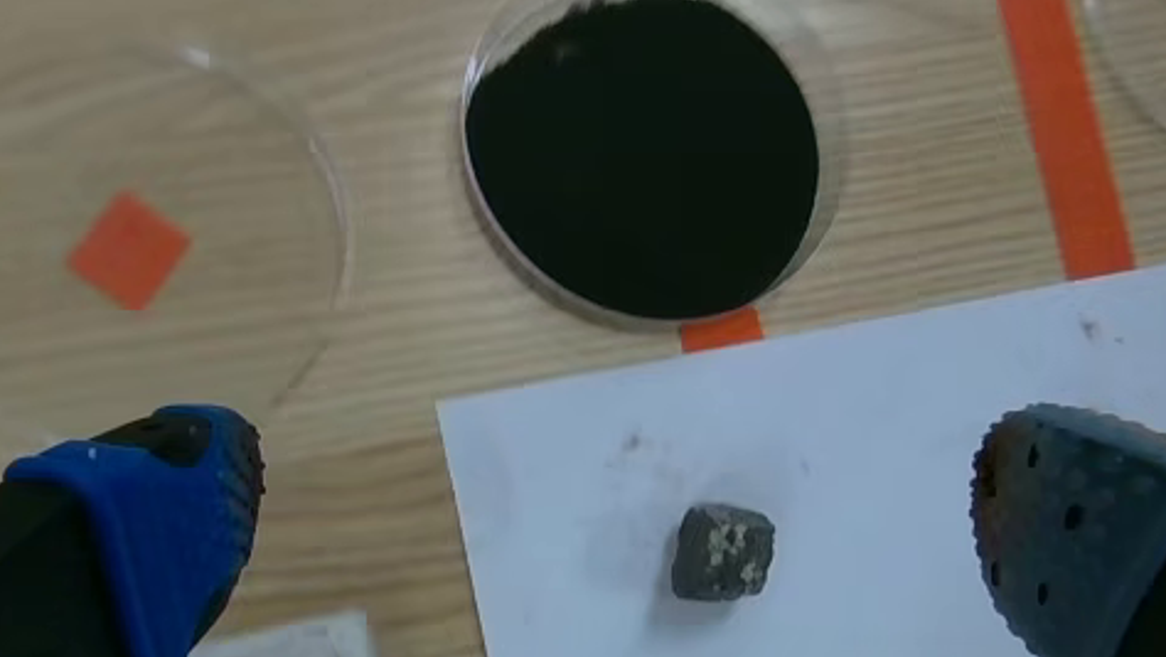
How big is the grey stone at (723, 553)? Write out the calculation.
Physical size ≈ 2.0 cm
Opposite edges: (676, 549), (772, 558)
Size in pixels = sqrt((772 - 676)^2 + (558 - 549)^2) = 96 px
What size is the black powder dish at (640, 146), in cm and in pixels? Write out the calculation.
Physical size ≈ 8.0 cm
Opposite edges: (553, 20), (749, 304)
Size in pixels = sqrt((749 - 553)^2 + (304 - 20)^2) = 345 px
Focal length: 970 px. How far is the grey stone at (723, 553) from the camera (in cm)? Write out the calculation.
Distance from the camera = focal length * physical size / size in pixels = 970 * 2.0 / 96 = 20.2 cm
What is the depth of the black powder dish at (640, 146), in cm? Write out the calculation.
Distance from the camera = focal length * physical size / size in pixels = 970 * 8.0 / 345 = 22.5 cm
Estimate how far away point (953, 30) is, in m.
0.24
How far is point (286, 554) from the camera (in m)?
0.20
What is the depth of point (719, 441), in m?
0.22
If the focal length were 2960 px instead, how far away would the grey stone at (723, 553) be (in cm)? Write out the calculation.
Distance from the camera = focal length * physical size / size in pixels = 2960 * 2.0 / 96 = 61.7 cm
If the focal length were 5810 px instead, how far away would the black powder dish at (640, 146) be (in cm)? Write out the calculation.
Distance from the camera = focal length * physical size / size in pixels = 5810 * 8.0 / 345 = 134.7 cm
